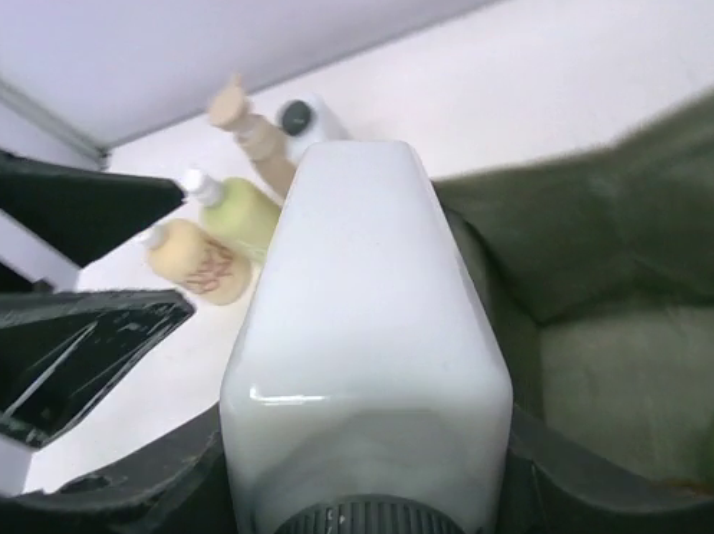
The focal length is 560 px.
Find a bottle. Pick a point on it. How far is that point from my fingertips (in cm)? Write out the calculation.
Where the fingertips would meet: at (367, 373), depth ≈ 14.9 cm
Bottle: at (237, 213), depth ≈ 63.7 cm
Ahead = object depth - fingertip depth = 63.7 - 14.9 = 48.8 cm
Right of the fingertips ≈ -15.3 cm
Down from the fingertips ≈ -12.5 cm
Straight-line distance = sqrt(ahead^2 + right^2 + down^2) = sqrt(48.8^2 + (-15.3)^2 + (-12.5)^2) = 52.6 cm
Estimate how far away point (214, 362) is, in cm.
73.2
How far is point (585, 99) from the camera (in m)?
0.612
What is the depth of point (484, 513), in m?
0.090
